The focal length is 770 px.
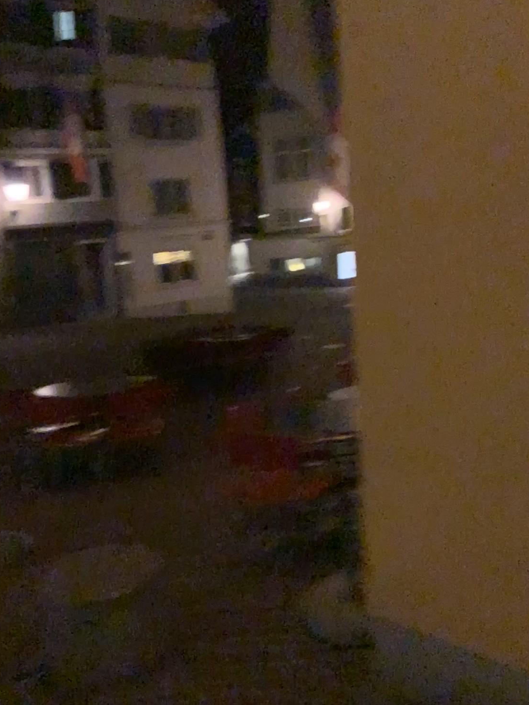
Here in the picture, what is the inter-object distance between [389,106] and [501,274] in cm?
58

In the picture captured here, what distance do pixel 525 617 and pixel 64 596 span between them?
1.69m

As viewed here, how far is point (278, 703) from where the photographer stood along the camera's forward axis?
2.67 m

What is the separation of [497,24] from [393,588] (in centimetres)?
173

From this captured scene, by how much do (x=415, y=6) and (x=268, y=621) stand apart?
8.17ft

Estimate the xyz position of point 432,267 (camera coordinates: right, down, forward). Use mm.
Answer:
(486, -245, 2217)

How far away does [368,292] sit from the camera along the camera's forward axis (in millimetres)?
2403

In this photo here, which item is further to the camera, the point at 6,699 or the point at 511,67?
the point at 6,699

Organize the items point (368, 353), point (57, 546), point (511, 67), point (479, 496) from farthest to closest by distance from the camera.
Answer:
1. point (57, 546)
2. point (368, 353)
3. point (479, 496)
4. point (511, 67)

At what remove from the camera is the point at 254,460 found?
4.01 m

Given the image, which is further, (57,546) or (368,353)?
(57,546)

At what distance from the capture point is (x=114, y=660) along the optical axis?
2935 millimetres

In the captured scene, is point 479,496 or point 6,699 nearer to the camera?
point 479,496

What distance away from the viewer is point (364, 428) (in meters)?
2.54

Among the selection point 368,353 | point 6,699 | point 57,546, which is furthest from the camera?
point 57,546

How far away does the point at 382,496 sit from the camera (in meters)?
2.51

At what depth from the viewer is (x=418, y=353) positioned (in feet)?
7.57

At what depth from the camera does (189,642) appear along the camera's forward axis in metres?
3.22

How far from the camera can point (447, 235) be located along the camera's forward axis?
216 centimetres

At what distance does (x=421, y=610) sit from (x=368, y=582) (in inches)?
10.9

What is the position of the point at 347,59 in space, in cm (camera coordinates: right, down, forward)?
(24, -87, 229)

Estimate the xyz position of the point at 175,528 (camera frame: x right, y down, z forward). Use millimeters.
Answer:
(-547, 1080, 4687)

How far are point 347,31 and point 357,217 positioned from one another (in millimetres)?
536
